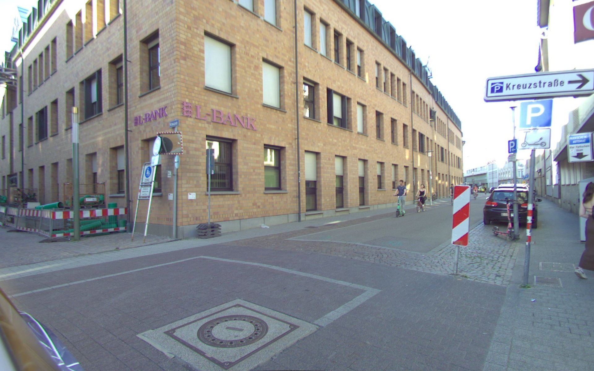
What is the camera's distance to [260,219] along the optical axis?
13.2 meters

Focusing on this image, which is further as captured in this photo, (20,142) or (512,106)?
(20,142)

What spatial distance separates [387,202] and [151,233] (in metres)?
17.9

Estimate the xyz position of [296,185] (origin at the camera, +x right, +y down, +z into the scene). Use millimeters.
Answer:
(181, 25, 15148)

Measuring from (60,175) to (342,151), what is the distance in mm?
16804

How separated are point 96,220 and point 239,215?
220 inches

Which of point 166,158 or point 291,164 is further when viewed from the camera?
point 291,164

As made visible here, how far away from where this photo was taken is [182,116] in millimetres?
10415

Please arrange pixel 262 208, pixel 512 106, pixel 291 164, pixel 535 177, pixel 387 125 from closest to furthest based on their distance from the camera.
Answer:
pixel 512 106 → pixel 262 208 → pixel 291 164 → pixel 387 125 → pixel 535 177

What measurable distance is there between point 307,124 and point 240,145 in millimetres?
4912

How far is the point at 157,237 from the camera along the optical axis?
35.7 ft

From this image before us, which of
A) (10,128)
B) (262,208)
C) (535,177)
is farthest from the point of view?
(535,177)

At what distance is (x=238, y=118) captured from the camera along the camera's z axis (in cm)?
1232

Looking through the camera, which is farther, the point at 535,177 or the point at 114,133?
the point at 535,177

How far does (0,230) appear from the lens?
14524mm

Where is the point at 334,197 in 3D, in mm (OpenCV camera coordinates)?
(2428, 732, 17930)

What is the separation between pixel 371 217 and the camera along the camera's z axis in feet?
58.2

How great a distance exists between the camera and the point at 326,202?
56.5 feet

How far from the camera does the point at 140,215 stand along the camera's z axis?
38.9 ft

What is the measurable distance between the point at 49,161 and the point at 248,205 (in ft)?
51.3

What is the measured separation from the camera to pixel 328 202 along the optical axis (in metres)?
17.4

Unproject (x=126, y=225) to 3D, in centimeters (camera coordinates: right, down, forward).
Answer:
(-672, 161, 1249)

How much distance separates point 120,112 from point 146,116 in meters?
2.30
